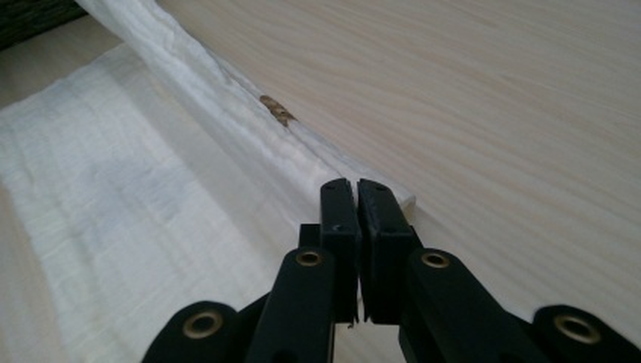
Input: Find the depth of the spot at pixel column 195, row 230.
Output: 183 mm.
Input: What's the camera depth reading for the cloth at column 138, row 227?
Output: 187 mm.
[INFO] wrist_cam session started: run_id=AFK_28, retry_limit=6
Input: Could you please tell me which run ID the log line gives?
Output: The run ID in the log line is AFK_28.
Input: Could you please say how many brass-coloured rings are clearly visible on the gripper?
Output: Four
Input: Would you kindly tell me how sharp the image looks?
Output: Slightly soft and grainy
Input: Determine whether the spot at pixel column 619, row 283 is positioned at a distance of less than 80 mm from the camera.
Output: No.
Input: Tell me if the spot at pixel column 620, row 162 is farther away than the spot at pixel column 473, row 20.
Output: No.
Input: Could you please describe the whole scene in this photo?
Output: A black two-fingered gripper reaches in from the bottom of the view over a pale surface with a wood-grain look. A thin white cloth lies on the left, with one edge folded over and a small brown mark or patch near the fold. Something dark with a textured look is partly visible in the top left corner.
